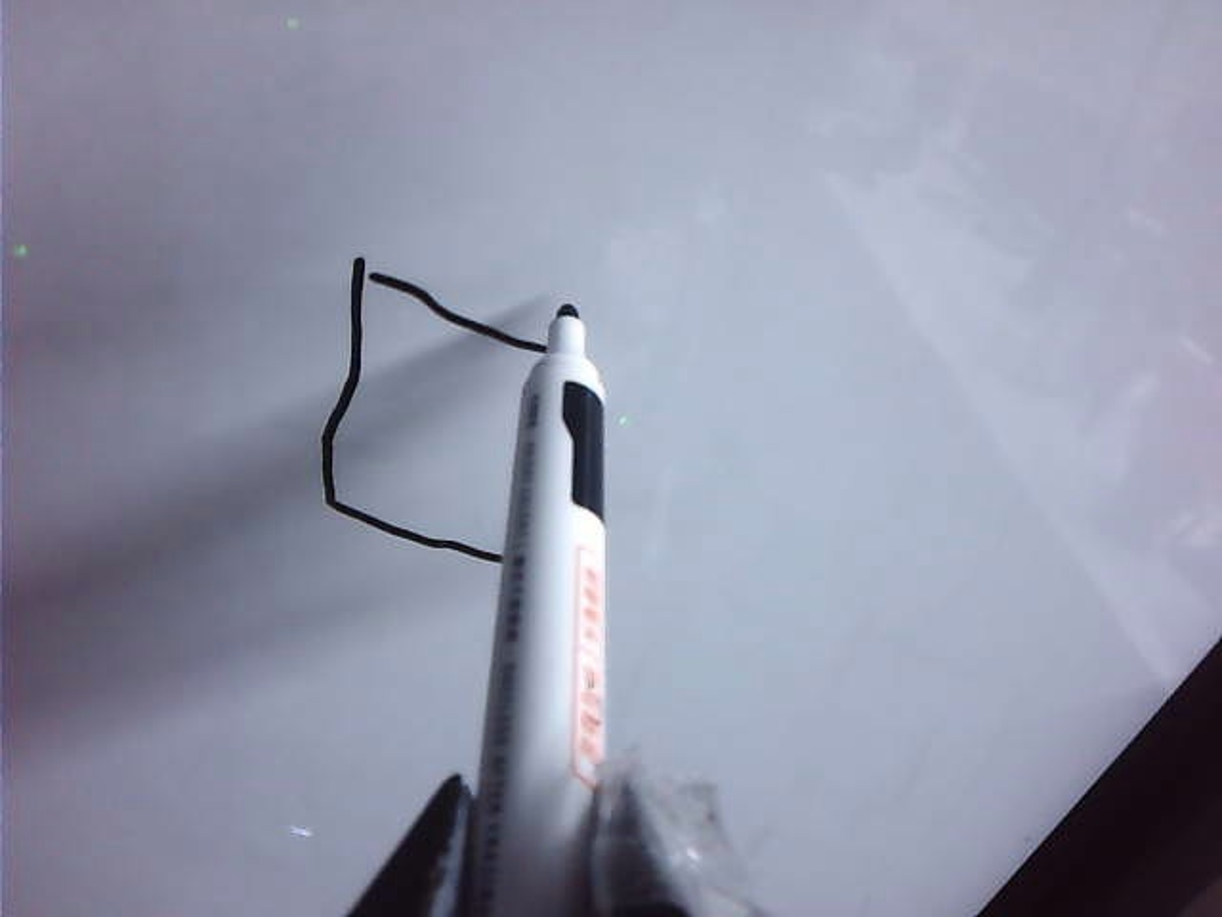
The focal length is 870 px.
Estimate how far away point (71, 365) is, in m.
0.207
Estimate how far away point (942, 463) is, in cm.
19.8
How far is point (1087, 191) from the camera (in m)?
0.165
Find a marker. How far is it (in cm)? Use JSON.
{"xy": [545, 734], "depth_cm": 9.6}
